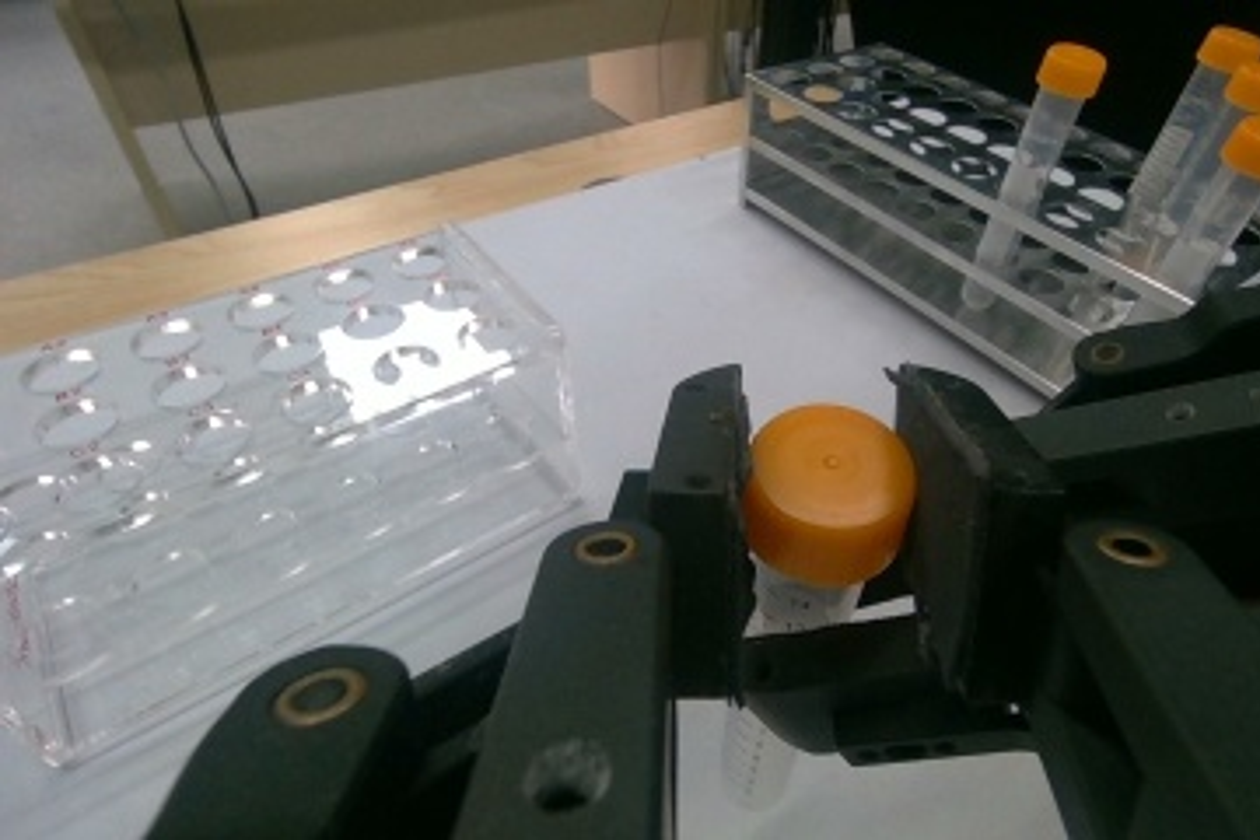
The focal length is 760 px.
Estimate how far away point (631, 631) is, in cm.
6.0
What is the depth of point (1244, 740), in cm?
4.9
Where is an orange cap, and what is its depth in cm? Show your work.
Position in the image: (831, 484)
Edges: (812, 583), (845, 408)
Apparent size = sqrt((845 - 812)^2 + (583 - 408)^2) = 178 px
Real size: about 2.3 cm
Distance from the camera = focal length * real size / apparent size = 760 * 2.3 / 178 = 9.8 cm
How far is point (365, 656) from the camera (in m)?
0.06
